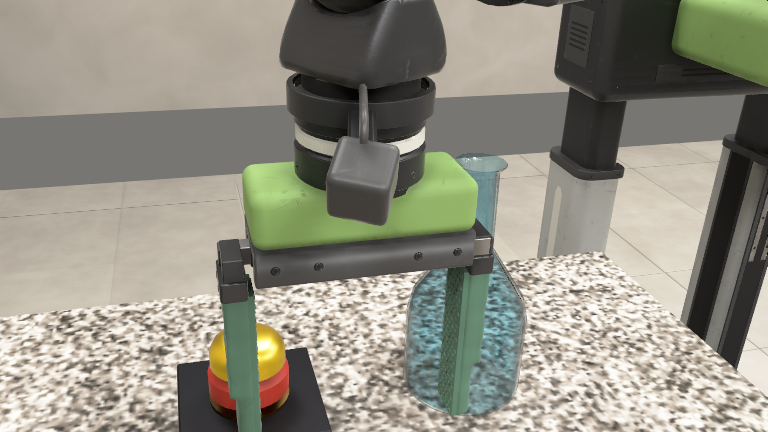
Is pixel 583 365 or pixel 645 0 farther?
pixel 645 0

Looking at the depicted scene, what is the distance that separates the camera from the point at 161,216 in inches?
119.48

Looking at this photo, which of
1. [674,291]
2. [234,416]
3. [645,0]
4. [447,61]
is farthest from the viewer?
[447,61]

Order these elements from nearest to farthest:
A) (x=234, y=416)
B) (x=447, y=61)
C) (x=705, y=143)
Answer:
(x=234, y=416) → (x=705, y=143) → (x=447, y=61)

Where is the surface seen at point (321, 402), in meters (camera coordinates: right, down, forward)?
(-0.044, 0.133, 0.512)

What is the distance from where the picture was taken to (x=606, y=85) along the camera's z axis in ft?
3.38

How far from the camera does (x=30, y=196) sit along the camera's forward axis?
317.3 cm

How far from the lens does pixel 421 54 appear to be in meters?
0.31

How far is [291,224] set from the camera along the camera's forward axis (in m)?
0.33

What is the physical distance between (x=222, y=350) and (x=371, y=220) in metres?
0.25

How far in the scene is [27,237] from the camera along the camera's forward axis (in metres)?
2.83

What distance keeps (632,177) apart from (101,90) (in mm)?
3007

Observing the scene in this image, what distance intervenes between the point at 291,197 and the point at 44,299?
7.839 feet

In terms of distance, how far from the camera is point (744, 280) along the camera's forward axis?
132.8 cm

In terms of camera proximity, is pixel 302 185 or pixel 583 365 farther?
pixel 583 365

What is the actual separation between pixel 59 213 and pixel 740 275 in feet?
8.69

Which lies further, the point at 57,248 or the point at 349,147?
the point at 57,248

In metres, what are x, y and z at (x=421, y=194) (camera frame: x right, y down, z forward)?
(0.018, -0.010, 0.344)

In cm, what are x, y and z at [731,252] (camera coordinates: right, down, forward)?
(63.6, 6.7, 131.9)

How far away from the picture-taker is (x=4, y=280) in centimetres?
253.0

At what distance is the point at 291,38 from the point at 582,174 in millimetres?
889

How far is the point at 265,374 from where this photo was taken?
0.48 meters

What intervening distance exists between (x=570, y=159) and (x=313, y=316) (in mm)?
636
